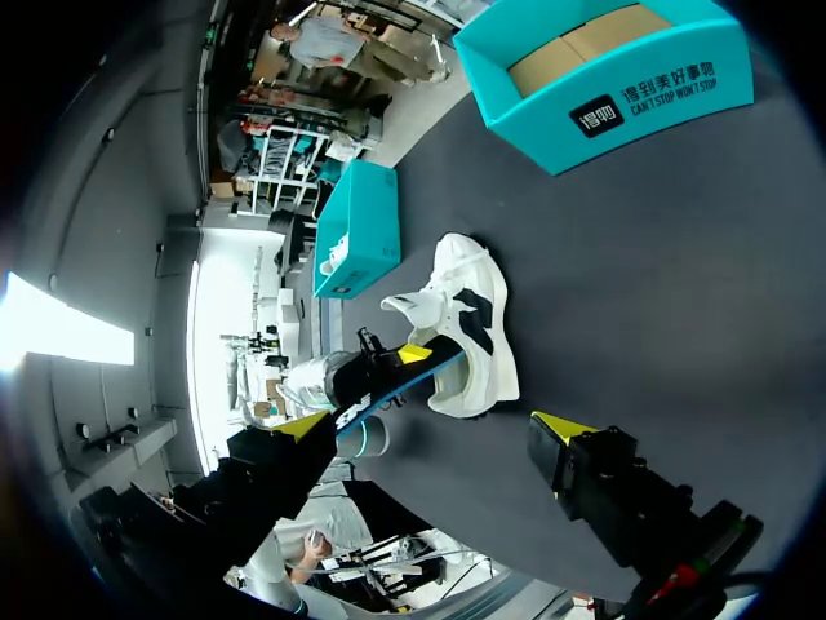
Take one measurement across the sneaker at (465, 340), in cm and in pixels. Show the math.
Actual size ≈ 20.4 cm
Opposite edges: (433, 273), (495, 402)
Size in the image = √((495 − 433)² + (402 − 273)²) = 143 px
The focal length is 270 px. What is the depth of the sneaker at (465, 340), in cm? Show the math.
Distance = focal length × actual size / size in the image = 270 × 20.4 / 143 = 38.5 cm
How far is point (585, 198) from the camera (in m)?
0.286
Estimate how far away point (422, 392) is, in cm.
56.5
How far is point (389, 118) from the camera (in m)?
2.660
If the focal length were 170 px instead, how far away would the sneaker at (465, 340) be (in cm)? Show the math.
Distance = focal length × actual size / size in the image = 170 × 20.4 / 143 = 24.3 cm
